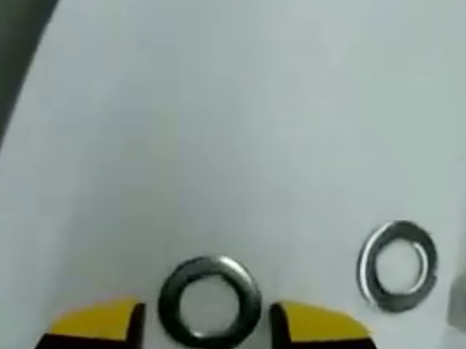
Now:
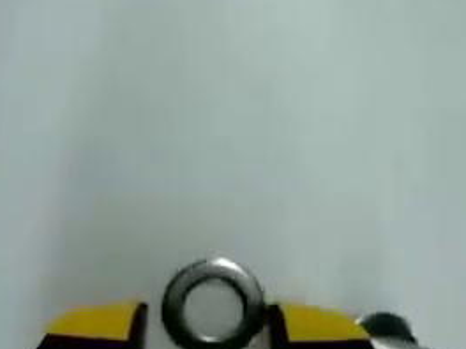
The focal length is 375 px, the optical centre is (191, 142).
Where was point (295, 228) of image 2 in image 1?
[444, 178]
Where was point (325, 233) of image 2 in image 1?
[464, 186]
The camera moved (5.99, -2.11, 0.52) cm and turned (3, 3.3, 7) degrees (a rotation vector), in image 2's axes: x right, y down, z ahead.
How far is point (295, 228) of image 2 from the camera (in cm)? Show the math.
Same point in image 1: (444, 178)
Lens distortion: too large to triangulate
Depth ~ 12.7 cm
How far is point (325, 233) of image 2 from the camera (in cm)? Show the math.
Same point in image 1: (464, 186)
Lens distortion: too large to triangulate
Depth ~ 12.6 cm
